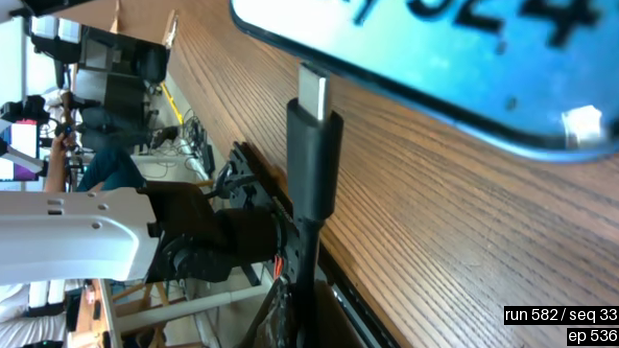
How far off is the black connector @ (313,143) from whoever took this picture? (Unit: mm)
About 74 millimeters from the camera.

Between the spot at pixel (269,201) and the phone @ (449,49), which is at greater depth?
The more distant is the spot at pixel (269,201).

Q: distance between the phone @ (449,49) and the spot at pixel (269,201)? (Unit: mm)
It's about 368 millimeters.

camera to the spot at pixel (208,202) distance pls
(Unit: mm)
I'd say 331 millimeters.

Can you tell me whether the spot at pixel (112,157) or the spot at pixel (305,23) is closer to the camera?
Looks like the spot at pixel (305,23).

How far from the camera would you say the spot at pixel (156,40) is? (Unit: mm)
Depth: 719 millimeters.

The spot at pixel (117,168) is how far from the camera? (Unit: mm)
1717 millimeters, roughly.

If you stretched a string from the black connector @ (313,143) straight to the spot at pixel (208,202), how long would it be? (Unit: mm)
Roughly 278 millimeters.

